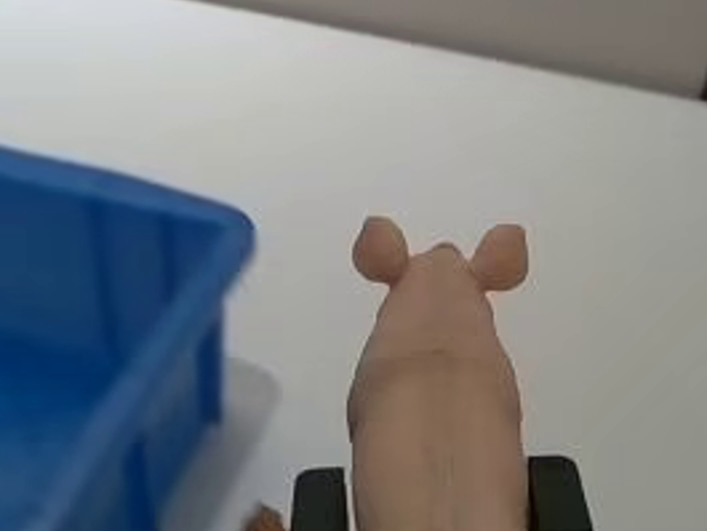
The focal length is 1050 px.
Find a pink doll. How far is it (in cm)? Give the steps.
Location: (436, 393)
Opposite edges: (353, 468), (524, 468)
Apparent size = 524 - 353 = 171 px
True size ~ 2.6 cm
Distance = focal length * true size / apparent size = 1050 * 2.6 / 171 = 16.0 cm
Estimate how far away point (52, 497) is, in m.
0.231
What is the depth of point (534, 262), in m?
0.426
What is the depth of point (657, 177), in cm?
48.1
